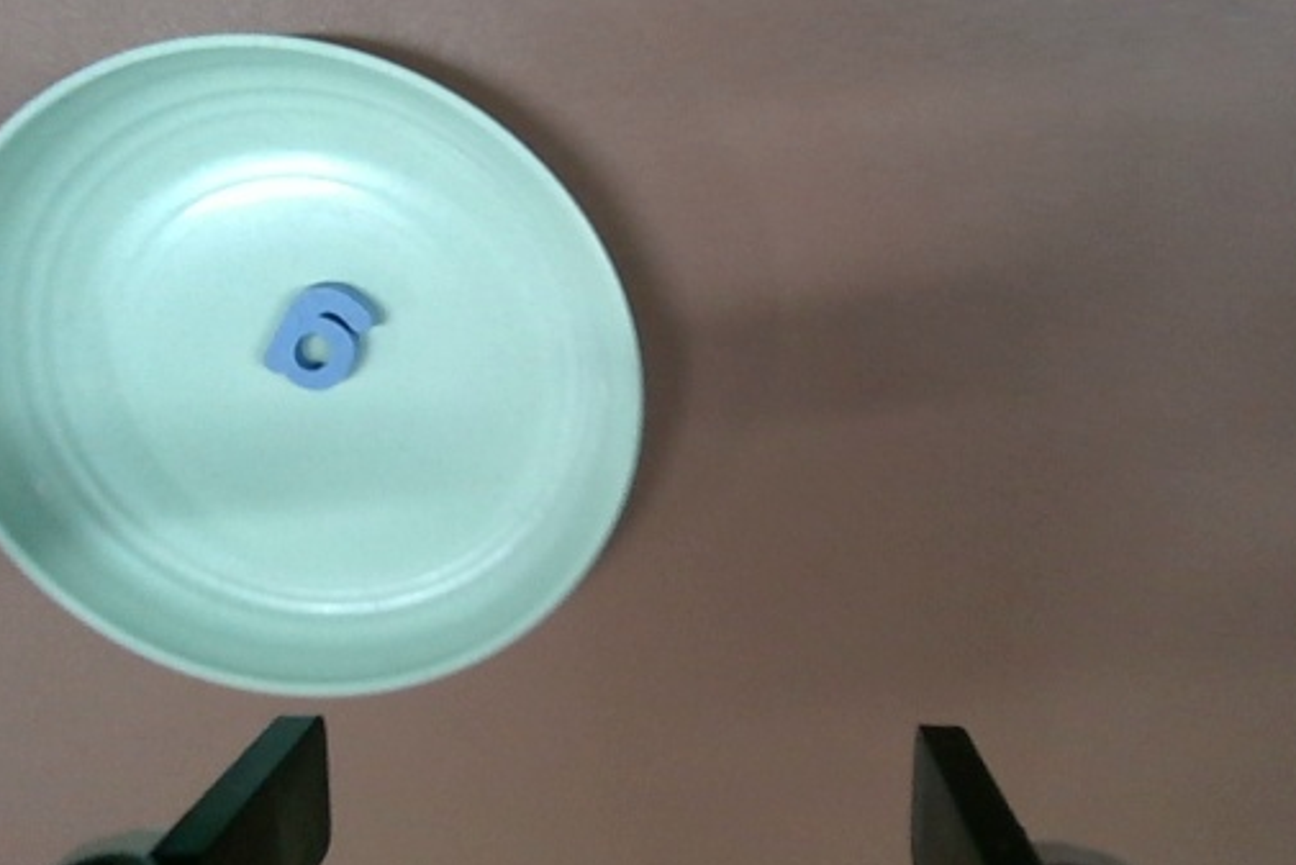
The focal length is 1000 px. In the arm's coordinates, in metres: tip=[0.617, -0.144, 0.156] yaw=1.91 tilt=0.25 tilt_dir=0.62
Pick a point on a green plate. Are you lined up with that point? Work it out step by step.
Green plate: at (270, 530)
Where the gripper would land: (616, 454)
Offset right in the image ≈ -0.112 m
Offset up in the image ≈ -0.029 m
Image right, in the arm's axes = (cos(yaw), sin(yaw)) = (cos(1.91), sin(1.91)) = (-0.333, 0.943)
Image up, in the arm's axes = (-sin(yaw), cos(yaw)) = (-0.943, -0.333)
Move = offset right × image right + offset up × image up = -0.112 × (-0.333, 0.943) + (-0.029) × (-0.943, -0.333) = (0.065, -0.096) m
Target = tip + move = (0.617, -0.144) + (0.065, -0.096) = (0.682, -0.240) m
Distance to move = √(0.065² + (-0.096)²) = 0.116 m
Lined up (within 0.02 m)? 0.116 ≥ 0.02, so no
